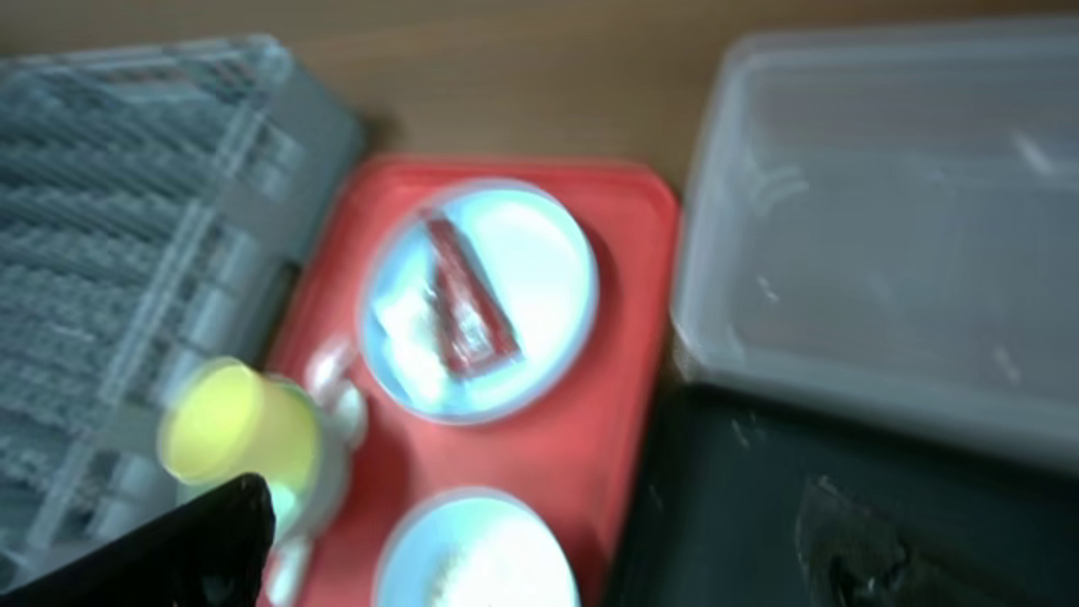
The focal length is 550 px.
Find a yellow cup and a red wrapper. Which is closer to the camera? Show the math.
Yellow cup: at (241, 424), depth ≈ 32.7 cm
Red wrapper: at (477, 343), depth ≈ 38.0 cm
Depths: 32.7 < 38.0
Closer: yellow cup
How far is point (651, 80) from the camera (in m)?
0.442
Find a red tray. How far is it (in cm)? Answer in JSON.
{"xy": [552, 454], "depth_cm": 35.4}
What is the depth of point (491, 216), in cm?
42.9
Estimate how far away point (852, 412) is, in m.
0.292
